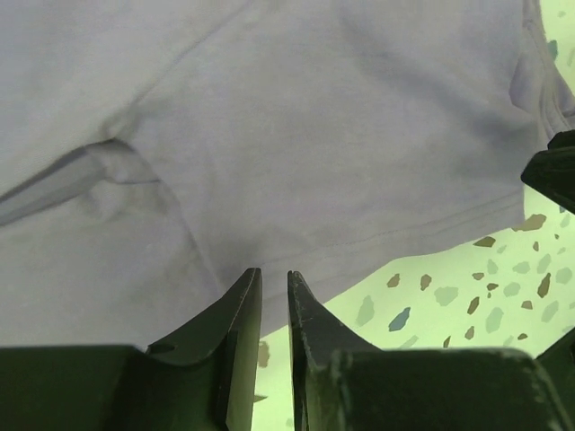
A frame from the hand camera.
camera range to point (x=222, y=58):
0.149 meters
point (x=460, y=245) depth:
0.227 meters
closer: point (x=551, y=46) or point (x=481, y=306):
point (x=551, y=46)
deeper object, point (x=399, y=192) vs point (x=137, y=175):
point (x=399, y=192)
